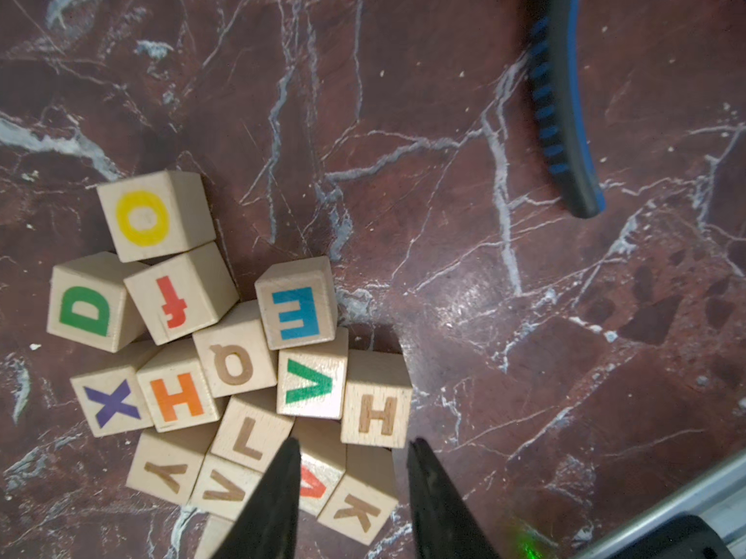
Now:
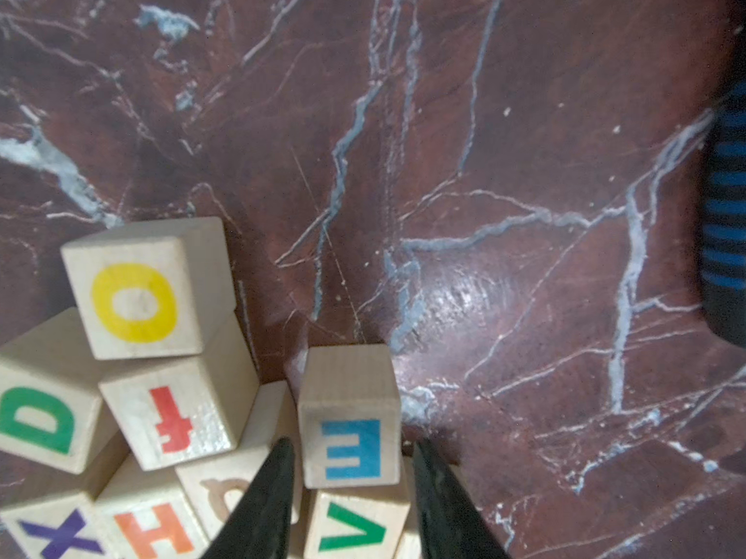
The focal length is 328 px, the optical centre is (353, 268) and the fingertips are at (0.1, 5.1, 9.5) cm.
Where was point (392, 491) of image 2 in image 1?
[331, 346]
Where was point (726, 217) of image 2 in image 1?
[543, 120]
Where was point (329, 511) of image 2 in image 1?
[288, 367]
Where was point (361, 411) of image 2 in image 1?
[298, 282]
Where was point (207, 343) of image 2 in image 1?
[192, 246]
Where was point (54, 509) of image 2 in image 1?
[110, 379]
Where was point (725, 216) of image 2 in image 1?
[542, 120]
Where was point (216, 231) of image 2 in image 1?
[196, 179]
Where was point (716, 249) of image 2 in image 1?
[547, 146]
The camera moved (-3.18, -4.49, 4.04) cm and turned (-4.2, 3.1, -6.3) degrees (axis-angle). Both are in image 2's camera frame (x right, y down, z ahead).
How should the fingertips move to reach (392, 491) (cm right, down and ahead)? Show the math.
Match in image 1: (331, 346)
Lens distortion: small
Without the rotation = (331, 346) rotated by (4.2, -3.1, 6.3) degrees = (306, 318)
Parallax in y = 318 - 491 = -173 px
Pixels from centre = 318 - 268 = 50 px
Depth = (focal length · move down - pixels from centre · move ahead) / parallax = (328 · (-4.49) - 50 · 4.04) / (-173) = (-1472.72 - 202) / (-173) = -1674.72 / (-173) = 9.7 cm
Right of the camera ≈ 1.2 cm
Down from the camera ≈ 6.1 cm
From the fingertips = (right, down, depth) - fingertips = (1.2, 6.1, 9.7) - (0.1, 5.1, 9.5) = (1.1, 1.0, 0.2) cm
Between the fingers? maybe
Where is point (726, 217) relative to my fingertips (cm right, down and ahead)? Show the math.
Match in image 1: (543, 120)
Lens distortion: small
Without the rotation = (543, 120) rotated by (4.2, -3.1, 6.3) degrees = (542, 116)
Parallax in x = 542 - 726 = -184 px
Pixels from centre = 542 - 353 = 189 px
Depth = (focal length · move right - pixels from centre · move ahead) / parallax = (328 · (-3.18) - 189 · 4.04) / (-184) = (-1043.04 - 763.56) / (-184) = -1806.6 / (-184) = 9.8 cm
Right of the camera = (x - centre x) · depth / focal length = (726 - 353) · 9.8 / 328 = 11.1 cm
Down from the camera = (y - centre y) · depth / focal length = (217 - 268) · 9.8 / 328 = -1.5 cm
From the fingertips = (right, down, depth) - fingertips = (11.1, -1.5, 9.8) - (0.1, 5.1, 9.5) = (11.0, -6.6, 0.3) cm
Between the fingers? no
